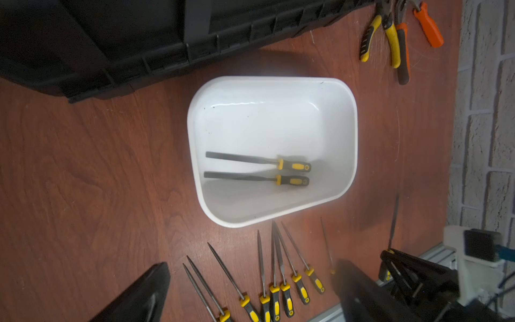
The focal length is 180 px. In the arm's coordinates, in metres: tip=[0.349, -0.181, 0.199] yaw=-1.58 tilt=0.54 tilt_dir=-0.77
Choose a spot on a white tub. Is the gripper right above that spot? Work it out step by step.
White tub: pixel (290, 119)
Going straight down, the gripper lands at: (209, 198)
Error right in the image ≈ 0.141 m
Error up in the image ≈ 0.104 m
Image right, in the arm's axes = (cos(yaw), sin(yaw)) = (cos(-1.58), sin(-1.58)) = (-0.009, -1.000)
Image up, in the arm's axes = (-sin(yaw), cos(yaw)) = (1.000, -0.009)
Move = error right × image right + error up × image up = 0.141 × (-0.009, -1.000) + 0.104 × (1.000, -0.009) = (0.103, -0.142) m
Target = tip + move = (0.349, -0.181) + (0.103, -0.142) = (0.452, -0.323) m
Distance to move = √(0.103² + (-0.142)²) = 0.175 m
Lined up (within 0.02 m)? 0.175 ≥ 0.02, so no
